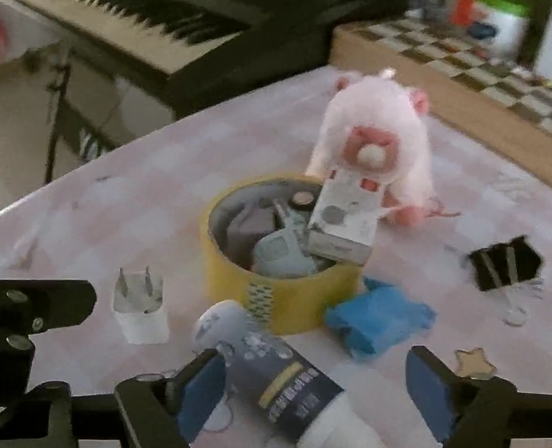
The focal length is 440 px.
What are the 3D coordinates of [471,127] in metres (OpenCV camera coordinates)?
(0.181, -0.093, 0.380)

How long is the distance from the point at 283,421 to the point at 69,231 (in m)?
0.189

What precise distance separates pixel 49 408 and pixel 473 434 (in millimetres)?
81

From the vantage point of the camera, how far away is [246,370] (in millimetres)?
181

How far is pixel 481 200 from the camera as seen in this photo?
1.061ft

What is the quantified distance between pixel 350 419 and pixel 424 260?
133mm

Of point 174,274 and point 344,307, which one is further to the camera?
point 174,274

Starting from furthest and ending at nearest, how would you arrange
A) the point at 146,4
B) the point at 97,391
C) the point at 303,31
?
the point at 146,4
the point at 303,31
the point at 97,391

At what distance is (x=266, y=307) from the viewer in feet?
0.691

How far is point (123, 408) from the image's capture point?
7.8 centimetres

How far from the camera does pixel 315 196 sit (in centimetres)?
24.7

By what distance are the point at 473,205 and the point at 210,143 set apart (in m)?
0.211

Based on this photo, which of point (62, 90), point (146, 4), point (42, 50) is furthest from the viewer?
point (42, 50)

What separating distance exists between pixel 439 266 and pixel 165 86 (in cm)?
31.2

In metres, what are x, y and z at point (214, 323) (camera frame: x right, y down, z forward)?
(-0.028, 0.044, 0.193)

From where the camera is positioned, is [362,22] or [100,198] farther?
[362,22]

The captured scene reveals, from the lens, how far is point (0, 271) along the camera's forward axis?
0.244 metres

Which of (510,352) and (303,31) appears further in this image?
(303,31)

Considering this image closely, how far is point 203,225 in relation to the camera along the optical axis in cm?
22.5

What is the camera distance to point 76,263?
0.253 metres

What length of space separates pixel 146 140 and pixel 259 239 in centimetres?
17.1

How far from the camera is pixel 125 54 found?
46.7cm

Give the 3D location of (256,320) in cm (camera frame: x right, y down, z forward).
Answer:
(-1.0, 4.8, 21.7)
